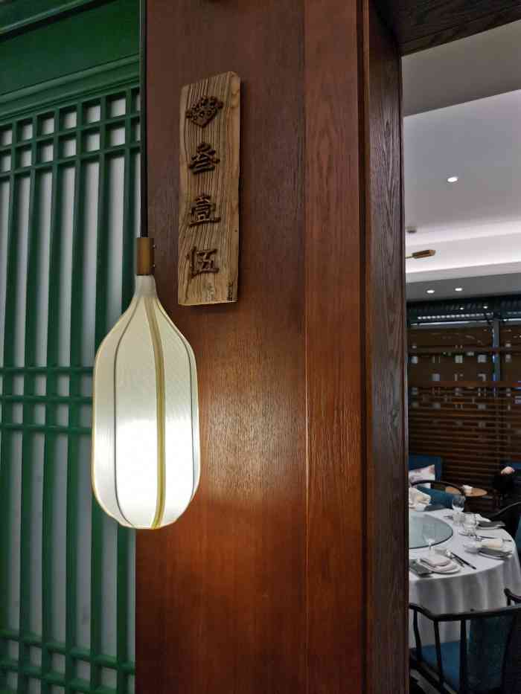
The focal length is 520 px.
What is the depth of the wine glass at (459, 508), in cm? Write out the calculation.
Opposite edges: (458, 494), (457, 525)
True size ≈ 19.0 cm
Size in pixels = √((458 - 457)² + (525 - 494)²) = 31 px
Distance from the camera = focal length × true size / size in pixels = 520 × 19.0 / 31 = 318.7 cm
